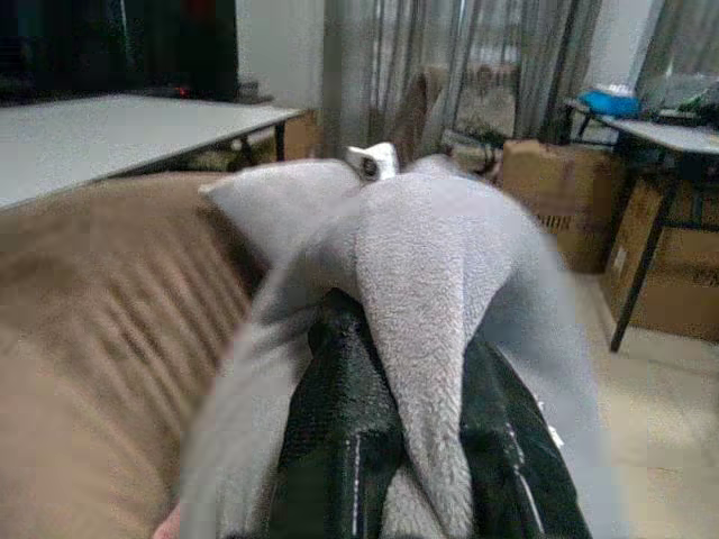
depth reading for point (512,345)	11 cm
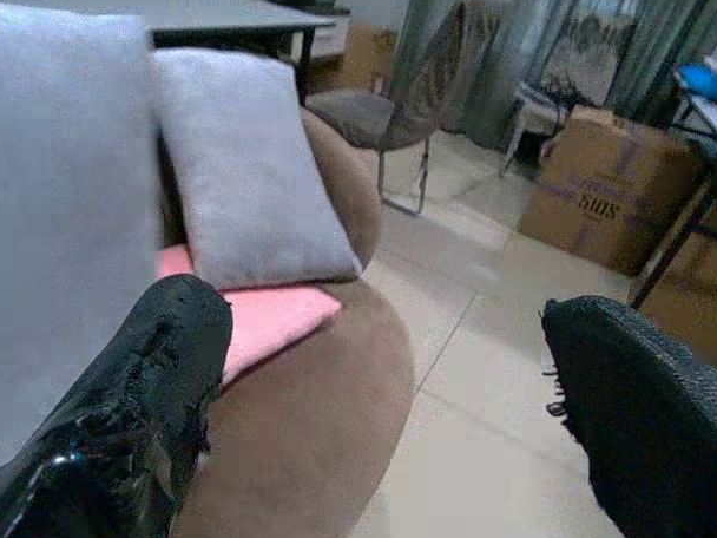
depth reading for the pink cloth @ (270,317)	64 cm
